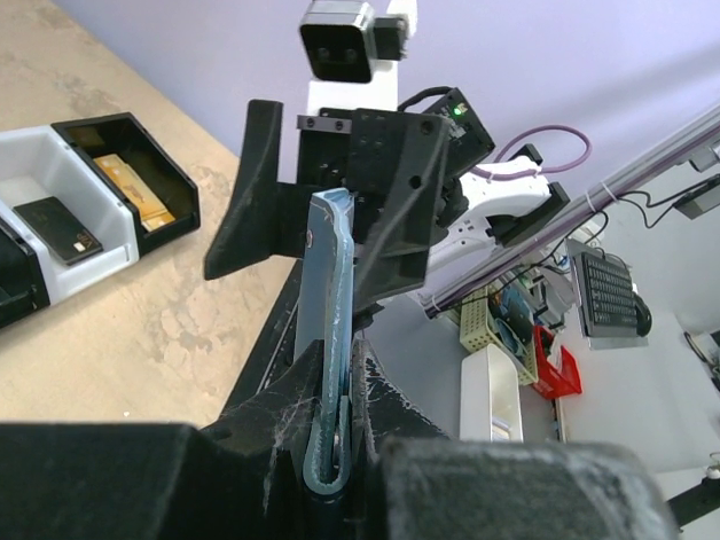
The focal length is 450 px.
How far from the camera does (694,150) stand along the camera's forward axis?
28.12 inches

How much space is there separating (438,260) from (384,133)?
0.393 m

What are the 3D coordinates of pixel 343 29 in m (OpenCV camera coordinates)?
(-0.009, -0.137, 0.253)

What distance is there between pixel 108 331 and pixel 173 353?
80mm

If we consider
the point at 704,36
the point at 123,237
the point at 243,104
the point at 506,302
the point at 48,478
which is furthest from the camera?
the point at 506,302

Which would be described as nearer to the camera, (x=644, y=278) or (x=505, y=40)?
(x=505, y=40)

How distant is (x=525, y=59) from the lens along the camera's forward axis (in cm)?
71.1

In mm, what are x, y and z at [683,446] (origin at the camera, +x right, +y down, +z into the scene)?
(1779, 969, 2382)

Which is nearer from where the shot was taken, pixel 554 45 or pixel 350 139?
pixel 350 139

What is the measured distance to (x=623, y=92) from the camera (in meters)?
0.716

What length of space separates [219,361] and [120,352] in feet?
0.417

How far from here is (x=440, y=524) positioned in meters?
0.029

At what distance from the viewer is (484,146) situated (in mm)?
330

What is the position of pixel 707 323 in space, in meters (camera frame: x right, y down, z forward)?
(2.261, 0.350, 2.824)

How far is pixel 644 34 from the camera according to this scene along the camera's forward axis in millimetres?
662

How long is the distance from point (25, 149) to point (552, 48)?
745 millimetres

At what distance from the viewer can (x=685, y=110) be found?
0.715 m

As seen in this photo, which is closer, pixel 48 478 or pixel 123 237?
pixel 48 478

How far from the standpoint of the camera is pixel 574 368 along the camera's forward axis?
323.8cm

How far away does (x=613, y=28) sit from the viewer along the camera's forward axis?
0.664 meters

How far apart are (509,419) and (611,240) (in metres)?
2.130

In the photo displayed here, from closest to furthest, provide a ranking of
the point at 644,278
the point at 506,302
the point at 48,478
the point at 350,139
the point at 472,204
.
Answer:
the point at 48,478 < the point at 350,139 < the point at 472,204 < the point at 506,302 < the point at 644,278

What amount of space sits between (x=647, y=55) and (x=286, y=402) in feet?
2.715
